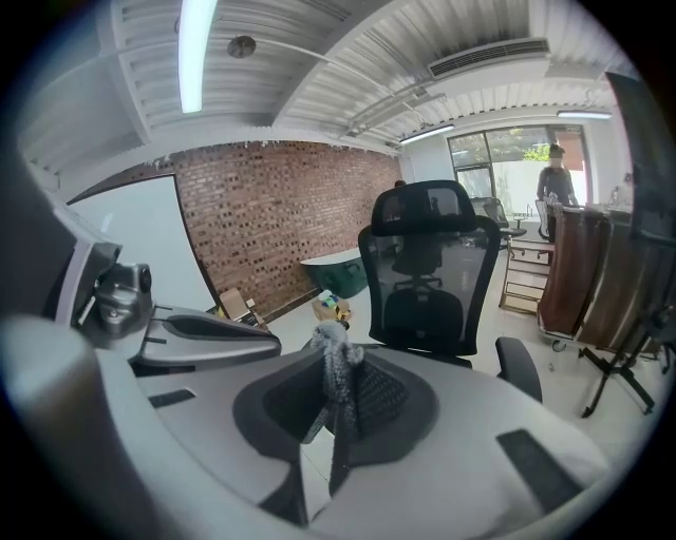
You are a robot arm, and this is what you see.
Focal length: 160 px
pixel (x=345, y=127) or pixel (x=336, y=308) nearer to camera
pixel (x=336, y=308)
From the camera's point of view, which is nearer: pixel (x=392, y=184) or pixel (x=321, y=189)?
pixel (x=321, y=189)
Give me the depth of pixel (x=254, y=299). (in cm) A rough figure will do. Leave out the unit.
185
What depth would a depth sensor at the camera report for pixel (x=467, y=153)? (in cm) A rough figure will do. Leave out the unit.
247
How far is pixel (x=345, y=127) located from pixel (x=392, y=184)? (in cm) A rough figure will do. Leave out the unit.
171
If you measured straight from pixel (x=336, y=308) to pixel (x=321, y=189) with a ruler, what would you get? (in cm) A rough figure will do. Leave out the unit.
179
